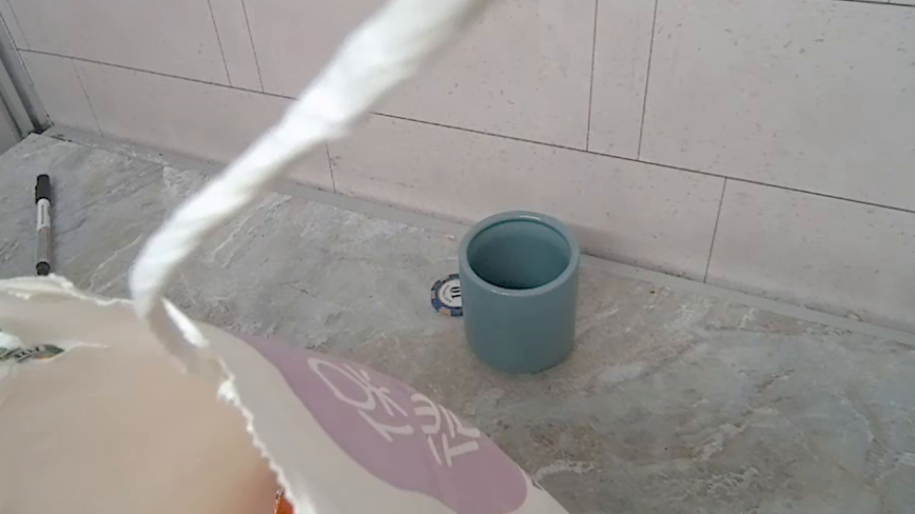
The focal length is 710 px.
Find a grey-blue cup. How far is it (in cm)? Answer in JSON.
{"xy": [517, 255], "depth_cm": 48.1}
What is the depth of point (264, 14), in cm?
59.3
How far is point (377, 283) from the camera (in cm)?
54.8
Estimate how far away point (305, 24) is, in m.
0.579
